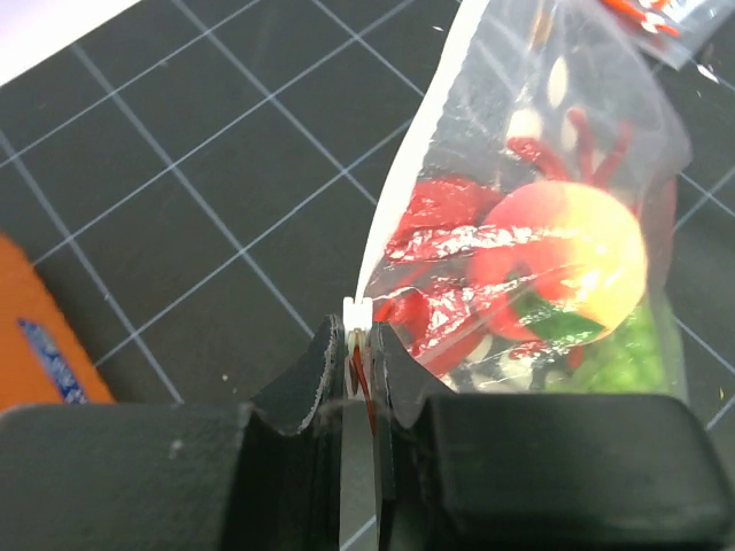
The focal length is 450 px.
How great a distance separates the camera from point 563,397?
0.035m

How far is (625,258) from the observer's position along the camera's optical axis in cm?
18.5

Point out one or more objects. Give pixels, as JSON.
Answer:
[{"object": "zipper", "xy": [419, 149]}]

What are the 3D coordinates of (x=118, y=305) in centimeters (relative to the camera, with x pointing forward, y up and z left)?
(35.3, -2.2, 19.7)

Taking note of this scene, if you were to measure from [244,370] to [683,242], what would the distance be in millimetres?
354

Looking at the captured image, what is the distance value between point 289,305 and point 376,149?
154 millimetres

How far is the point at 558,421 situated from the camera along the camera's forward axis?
3.3cm

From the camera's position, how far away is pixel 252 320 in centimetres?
34.5

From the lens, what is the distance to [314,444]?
0.067m

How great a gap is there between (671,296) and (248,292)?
1.061 feet

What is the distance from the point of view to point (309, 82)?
0.417m

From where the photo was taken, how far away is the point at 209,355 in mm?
338

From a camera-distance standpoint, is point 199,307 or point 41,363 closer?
point 41,363

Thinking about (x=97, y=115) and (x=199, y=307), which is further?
(x=97, y=115)

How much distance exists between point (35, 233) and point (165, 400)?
0.191m

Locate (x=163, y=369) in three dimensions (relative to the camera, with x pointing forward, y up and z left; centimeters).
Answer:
(33.6, -6.8, 15.4)

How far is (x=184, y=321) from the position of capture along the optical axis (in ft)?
1.139

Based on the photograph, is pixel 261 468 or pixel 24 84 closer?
pixel 261 468
